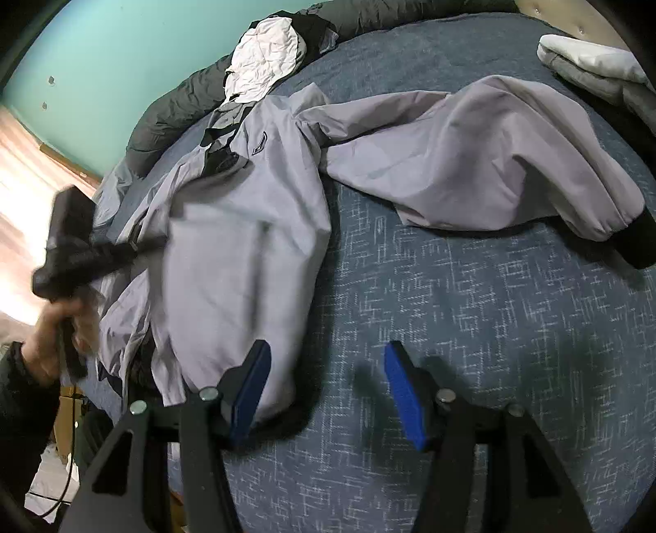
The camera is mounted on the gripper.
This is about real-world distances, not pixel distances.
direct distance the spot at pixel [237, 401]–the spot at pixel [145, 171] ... 48.1 inches.
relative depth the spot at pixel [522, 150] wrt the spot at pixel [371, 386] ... -2.2 inches.
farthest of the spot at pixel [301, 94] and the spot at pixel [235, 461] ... The spot at pixel [301, 94].
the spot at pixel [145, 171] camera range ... 33.0 inches.
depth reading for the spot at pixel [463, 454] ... 1.9 inches.
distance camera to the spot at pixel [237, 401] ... 3.0 inches.
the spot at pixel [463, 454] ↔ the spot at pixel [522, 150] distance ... 5.4 inches.
